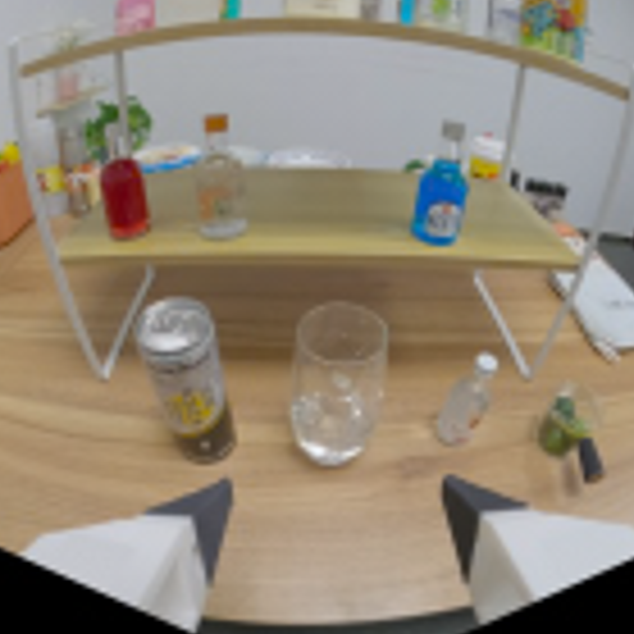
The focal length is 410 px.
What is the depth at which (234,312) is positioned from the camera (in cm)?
49.0

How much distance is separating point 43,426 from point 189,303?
0.244 meters

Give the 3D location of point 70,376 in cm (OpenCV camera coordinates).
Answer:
(-28.2, 7.2, 39.0)

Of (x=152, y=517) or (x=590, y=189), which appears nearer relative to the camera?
(x=152, y=517)

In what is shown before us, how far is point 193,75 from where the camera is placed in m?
1.698

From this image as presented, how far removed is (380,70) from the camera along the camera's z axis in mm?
1717

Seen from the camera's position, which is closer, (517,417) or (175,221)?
(175,221)

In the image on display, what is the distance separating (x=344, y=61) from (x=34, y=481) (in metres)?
2.041

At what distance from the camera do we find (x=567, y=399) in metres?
0.321

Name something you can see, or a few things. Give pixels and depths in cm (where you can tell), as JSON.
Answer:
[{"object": "small clear bottle", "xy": [472, 399]}, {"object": "blue bottle", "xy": [440, 202], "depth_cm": 28.8}, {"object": "clear glass", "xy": [335, 385]}, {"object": "red bottle", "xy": [125, 198], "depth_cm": 28.5}]

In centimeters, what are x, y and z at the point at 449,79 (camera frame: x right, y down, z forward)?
(68.8, -123.5, 173.4)

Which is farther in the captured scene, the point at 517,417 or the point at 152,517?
the point at 517,417

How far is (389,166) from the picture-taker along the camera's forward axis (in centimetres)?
206.6

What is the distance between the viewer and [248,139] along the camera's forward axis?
194.8 cm

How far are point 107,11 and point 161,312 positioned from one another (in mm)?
1986

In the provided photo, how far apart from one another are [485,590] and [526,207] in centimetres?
42.3

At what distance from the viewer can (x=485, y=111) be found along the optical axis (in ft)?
6.031

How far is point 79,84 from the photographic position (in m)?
1.112
